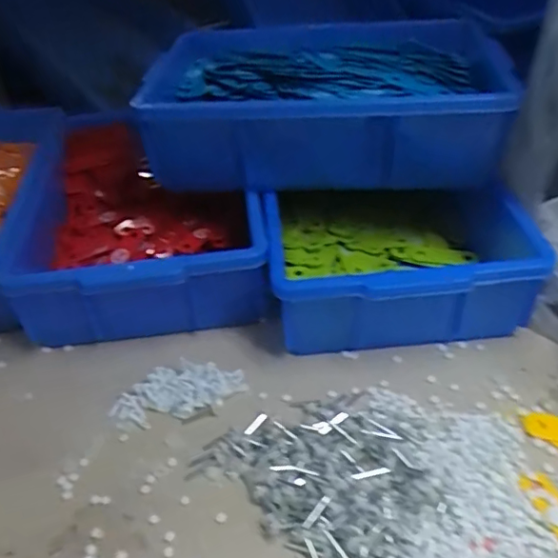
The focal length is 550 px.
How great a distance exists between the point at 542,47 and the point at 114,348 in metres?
0.465

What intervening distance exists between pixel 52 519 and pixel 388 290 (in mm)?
316

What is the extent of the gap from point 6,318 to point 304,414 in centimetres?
30.0

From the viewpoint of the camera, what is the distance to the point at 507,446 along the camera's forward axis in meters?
0.437

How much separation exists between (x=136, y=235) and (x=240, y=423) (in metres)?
0.248

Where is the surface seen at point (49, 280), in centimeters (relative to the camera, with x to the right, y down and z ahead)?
(-19.9, 0.1, 47.7)

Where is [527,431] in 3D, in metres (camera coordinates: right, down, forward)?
(0.202, 0.124, 0.449)

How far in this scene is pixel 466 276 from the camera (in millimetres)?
457

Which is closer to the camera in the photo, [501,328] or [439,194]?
[501,328]

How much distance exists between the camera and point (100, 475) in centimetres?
43.7

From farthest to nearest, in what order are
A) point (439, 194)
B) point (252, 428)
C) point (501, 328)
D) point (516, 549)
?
point (439, 194), point (501, 328), point (252, 428), point (516, 549)

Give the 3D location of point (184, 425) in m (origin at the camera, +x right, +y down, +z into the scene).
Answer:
(-0.081, 0.125, 0.473)

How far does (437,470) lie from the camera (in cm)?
42.0

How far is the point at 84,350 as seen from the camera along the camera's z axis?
54.4cm

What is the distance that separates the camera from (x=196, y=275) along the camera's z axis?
1.606 feet

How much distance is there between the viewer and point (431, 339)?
52.2 cm

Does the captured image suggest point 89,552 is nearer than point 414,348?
Yes

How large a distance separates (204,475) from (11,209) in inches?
16.03

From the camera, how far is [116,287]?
18.79 inches

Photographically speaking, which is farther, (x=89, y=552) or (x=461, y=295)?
(x=461, y=295)

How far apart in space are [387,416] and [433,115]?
272mm

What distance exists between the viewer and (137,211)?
0.630 metres

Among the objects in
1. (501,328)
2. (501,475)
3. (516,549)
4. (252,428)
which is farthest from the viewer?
(501,328)
